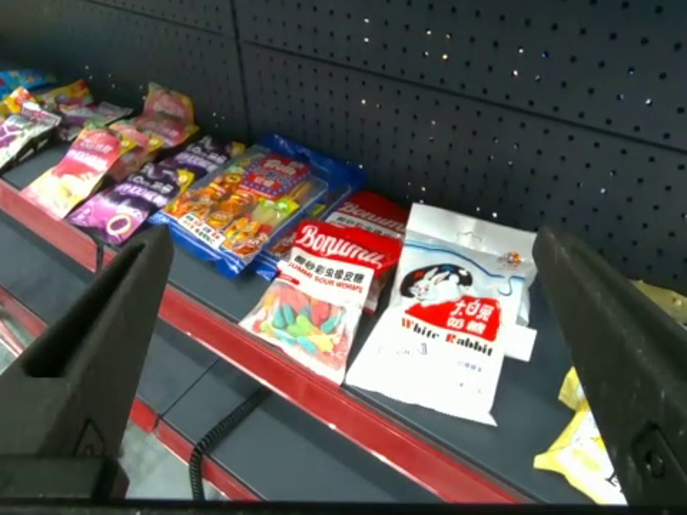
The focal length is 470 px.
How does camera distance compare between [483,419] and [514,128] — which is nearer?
[483,419]

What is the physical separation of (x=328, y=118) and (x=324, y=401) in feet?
1.275

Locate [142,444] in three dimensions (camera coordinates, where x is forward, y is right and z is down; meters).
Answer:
(0.898, -0.394, 0.367)

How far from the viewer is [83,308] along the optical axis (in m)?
0.090

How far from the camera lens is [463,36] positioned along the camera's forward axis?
502 millimetres

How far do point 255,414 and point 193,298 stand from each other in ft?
1.331

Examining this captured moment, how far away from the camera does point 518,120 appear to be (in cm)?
52.5

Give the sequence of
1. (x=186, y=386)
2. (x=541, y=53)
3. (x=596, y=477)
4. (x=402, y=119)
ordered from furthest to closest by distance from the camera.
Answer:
(x=186, y=386)
(x=402, y=119)
(x=541, y=53)
(x=596, y=477)

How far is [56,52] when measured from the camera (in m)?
0.931

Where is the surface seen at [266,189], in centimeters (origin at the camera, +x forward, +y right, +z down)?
(62.3, -10.2, -9.0)

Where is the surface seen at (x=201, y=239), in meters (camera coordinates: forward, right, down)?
(0.560, -0.172, -0.021)

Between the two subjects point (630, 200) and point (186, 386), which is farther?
point (186, 386)

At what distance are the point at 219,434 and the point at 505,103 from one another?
703 mm

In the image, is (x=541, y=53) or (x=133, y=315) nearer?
(x=133, y=315)

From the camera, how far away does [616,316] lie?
0.315ft

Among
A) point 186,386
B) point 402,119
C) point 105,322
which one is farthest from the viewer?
point 186,386

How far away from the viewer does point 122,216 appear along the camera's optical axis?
61.3cm

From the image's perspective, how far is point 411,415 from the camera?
439 millimetres

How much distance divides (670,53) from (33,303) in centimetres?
117.8

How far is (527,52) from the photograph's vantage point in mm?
480

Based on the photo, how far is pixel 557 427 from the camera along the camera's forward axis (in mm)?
435

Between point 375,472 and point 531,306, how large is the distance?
423 millimetres

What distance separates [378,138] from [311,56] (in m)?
0.138
